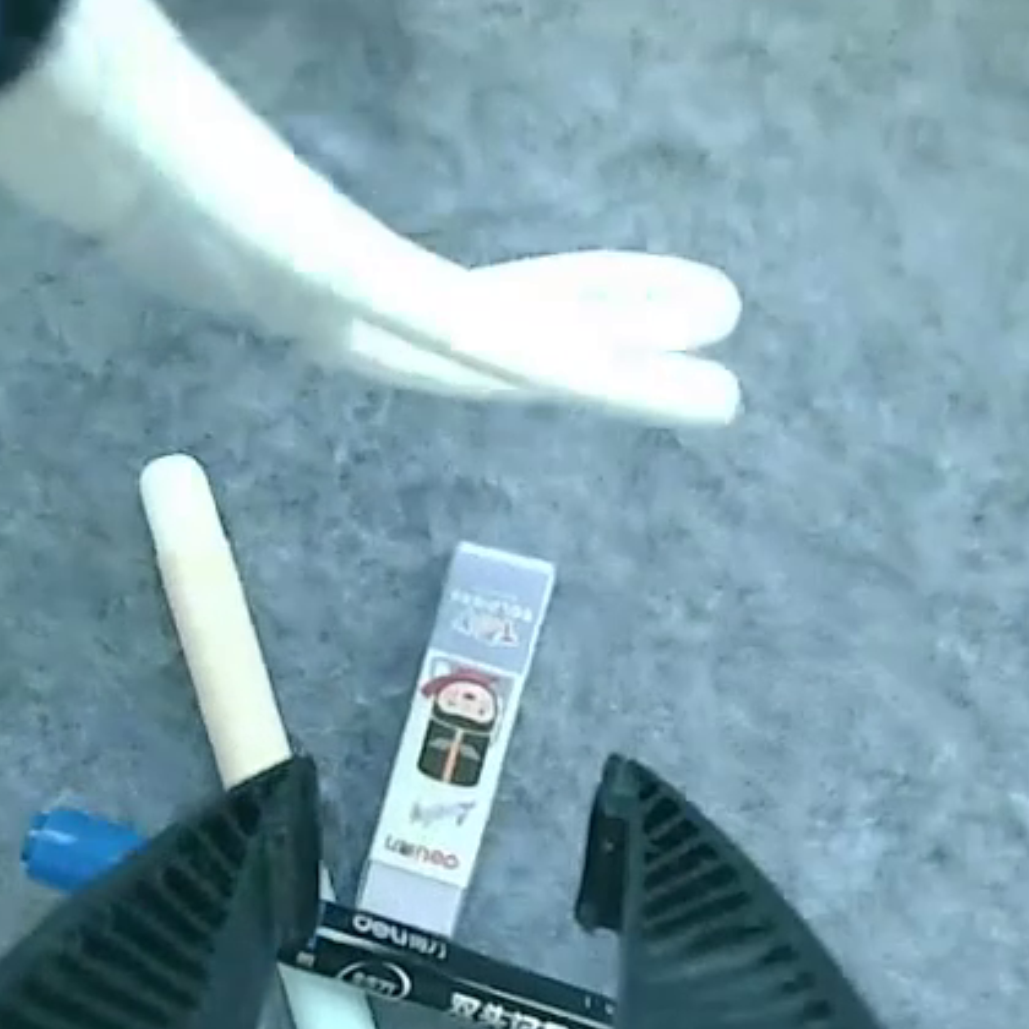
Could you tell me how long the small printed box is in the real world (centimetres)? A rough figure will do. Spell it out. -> six centimetres
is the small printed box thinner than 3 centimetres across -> yes
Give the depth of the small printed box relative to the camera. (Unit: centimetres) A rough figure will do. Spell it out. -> seventeen centimetres
